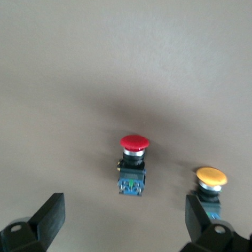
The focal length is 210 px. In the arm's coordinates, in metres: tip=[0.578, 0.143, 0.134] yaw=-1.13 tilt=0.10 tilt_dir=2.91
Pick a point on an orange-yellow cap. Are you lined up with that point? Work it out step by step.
Orange-yellow cap: at (210, 179)
Where the gripper would land: (136, 154)
Error right in the image ≈ 0.097 m
Error up in the image ≈ -0.034 m
Image right, in the arm's axes = (cos(yaw), sin(yaw)) = (cos(-1.13), sin(-1.13)) = (0.427, -0.904)
Image up, in the arm's axes = (-sin(yaw), cos(yaw)) = (0.904, 0.427)
Move = error right × image right + error up × image up = 0.097 × (0.427, -0.904) + (-0.034) × (0.904, 0.427) = (0.011, -0.102) m
New position = tip + move = (0.578, 0.143) + (0.011, -0.102) = (0.589, 0.041) m
Length of the move = √(0.011² + (-0.102)²) = 0.103 m
Lined up (within 0.02 m)? 0.103 ≥ 0.02, so no
